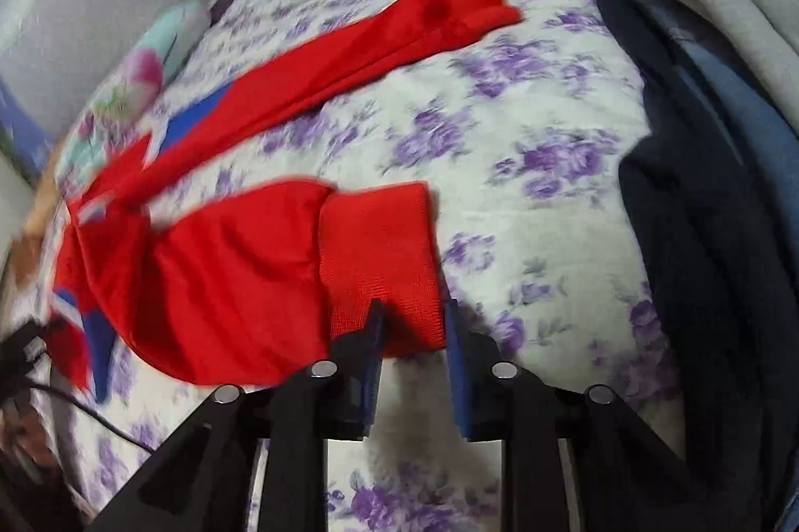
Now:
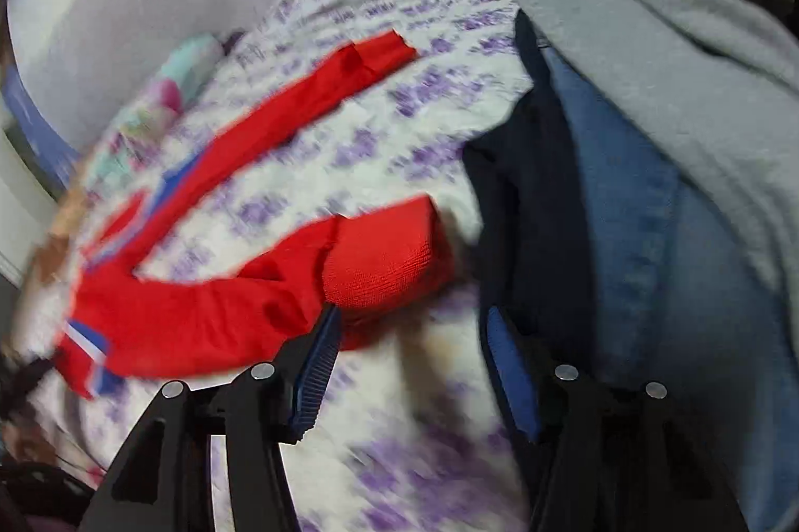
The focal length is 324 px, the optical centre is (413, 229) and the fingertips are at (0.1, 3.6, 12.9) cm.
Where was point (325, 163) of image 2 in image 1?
[373, 152]
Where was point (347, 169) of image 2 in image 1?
[418, 167]
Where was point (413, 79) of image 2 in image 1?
[484, 48]
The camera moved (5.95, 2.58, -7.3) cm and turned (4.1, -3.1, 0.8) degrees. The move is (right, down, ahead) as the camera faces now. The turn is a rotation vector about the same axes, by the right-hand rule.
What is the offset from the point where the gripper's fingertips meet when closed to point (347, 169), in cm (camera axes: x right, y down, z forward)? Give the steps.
Match in image 1: (418, 167)
Lens distortion: small
Without the rotation = (418, 167) rotated by (-4.1, 3.1, -0.8) degrees = (435, 190)
Shift in x = 435 - 347 = 88 px
Pixels from centre = 435 - 413 = 22 px
Depth = (focal length × move right - pixels from centre × move ahead) / shift = (324 × 5.95 - 22 × (-7.3)) / 88 = (1927.8 - (-160.6)) / 88 = 2088.4 / 88 = 23.7 cm
Right of the camera ≈ -5.0 cm
Down from the camera ≈ -4.5 cm
Offset = (right, down, depth) - fingertips = (-5.0, -4.5, 23.7) - (0.1, 3.6, 12.9) = (-5.1, -8.1, 10.8) cm
Would the fingertips close on that exact spot? no
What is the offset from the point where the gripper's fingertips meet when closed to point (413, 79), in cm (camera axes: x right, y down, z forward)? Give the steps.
Match in image 1: (484, 48)
Lens distortion: too large to triangulate
Estimated depth ≈ 28.1 cm
Right of the camera ≈ 0.0 cm
Down from the camera ≈ -14.1 cm
Offset = (right, down, depth) - fingertips = (0.0, -14.1, 28.1) - (0.1, 3.6, 12.9) = (-0.1, -17.7, 15.2) cm
Would the fingertips close on that exact spot? no
